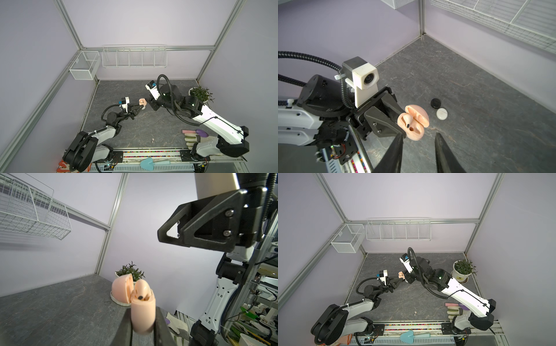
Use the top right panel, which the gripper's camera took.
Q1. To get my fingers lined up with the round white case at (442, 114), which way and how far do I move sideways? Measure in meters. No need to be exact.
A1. Estimate: 0.11 m to the right.

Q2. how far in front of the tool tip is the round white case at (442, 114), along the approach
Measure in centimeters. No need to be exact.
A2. Around 27 cm forward.

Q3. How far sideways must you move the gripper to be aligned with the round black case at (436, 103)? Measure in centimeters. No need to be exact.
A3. For the round black case at (436, 103): 9 cm to the right.

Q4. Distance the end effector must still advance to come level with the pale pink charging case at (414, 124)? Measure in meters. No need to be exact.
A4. Around 0.05 m to go.

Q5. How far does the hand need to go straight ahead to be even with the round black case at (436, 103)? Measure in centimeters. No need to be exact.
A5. 32 cm or so.

